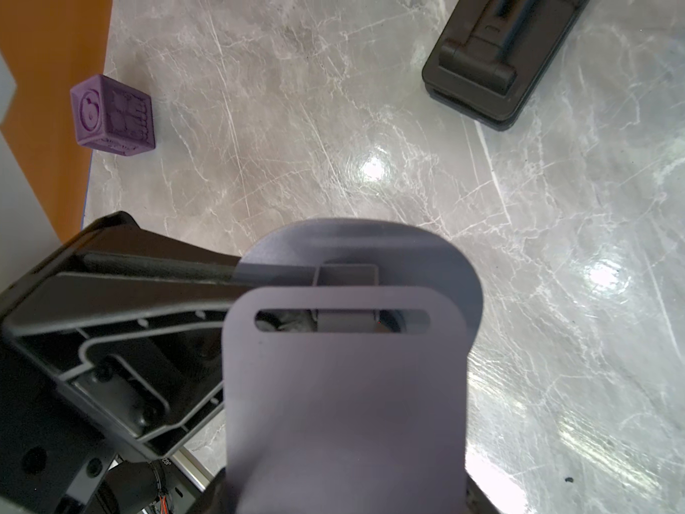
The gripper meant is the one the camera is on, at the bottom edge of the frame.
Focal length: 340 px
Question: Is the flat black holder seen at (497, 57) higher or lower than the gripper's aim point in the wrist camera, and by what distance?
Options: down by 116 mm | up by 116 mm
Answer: up by 116 mm

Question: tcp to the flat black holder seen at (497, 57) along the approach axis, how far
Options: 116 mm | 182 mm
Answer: 182 mm

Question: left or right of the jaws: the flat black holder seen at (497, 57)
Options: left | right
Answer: right

